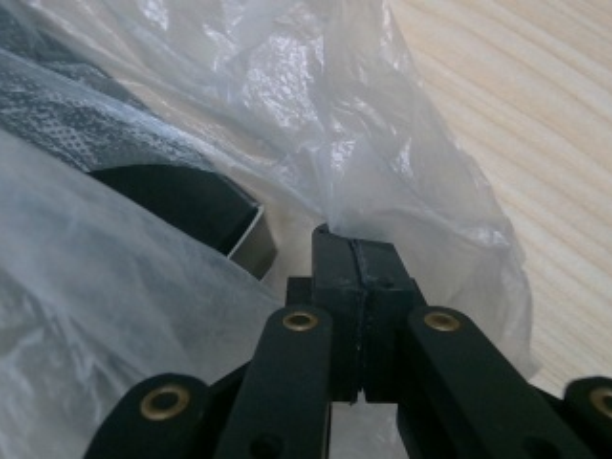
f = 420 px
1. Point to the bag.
(x=402, y=144)
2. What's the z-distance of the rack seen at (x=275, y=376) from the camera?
not in frame
